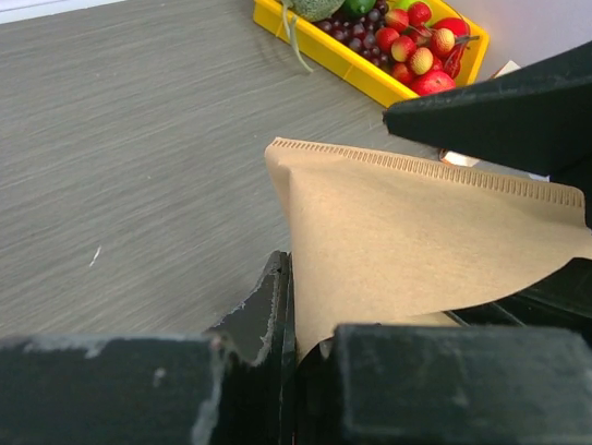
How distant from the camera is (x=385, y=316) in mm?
84

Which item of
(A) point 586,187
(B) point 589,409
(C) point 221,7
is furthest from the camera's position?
(C) point 221,7

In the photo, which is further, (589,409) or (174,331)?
(174,331)

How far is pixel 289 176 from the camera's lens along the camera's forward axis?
0.134m

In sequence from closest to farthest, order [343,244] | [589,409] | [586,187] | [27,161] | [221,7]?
[589,409]
[343,244]
[586,187]
[27,161]
[221,7]

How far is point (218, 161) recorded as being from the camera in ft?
1.848

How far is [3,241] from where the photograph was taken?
455mm

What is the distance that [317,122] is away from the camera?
2.088 ft

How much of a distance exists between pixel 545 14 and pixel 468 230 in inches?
28.45

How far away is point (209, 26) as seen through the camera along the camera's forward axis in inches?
25.11

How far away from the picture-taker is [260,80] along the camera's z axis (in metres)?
0.631

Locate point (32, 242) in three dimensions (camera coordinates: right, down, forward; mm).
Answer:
(-282, 21, 463)

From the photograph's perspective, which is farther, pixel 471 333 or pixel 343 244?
pixel 343 244

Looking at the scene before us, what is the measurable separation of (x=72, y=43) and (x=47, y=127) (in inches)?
5.16

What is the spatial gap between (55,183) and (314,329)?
1.632 feet

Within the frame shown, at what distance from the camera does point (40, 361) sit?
0.032 meters

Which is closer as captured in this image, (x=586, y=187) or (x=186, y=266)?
(x=586, y=187)

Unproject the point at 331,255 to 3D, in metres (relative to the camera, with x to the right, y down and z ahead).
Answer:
(0.008, 0.008, 0.101)

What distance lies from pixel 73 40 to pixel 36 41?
0.140 ft

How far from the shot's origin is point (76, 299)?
0.457 metres

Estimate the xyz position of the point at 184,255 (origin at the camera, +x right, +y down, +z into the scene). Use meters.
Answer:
(-0.130, 0.039, 0.508)

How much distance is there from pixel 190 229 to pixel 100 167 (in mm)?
129

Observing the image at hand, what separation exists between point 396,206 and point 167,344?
9.9 cm
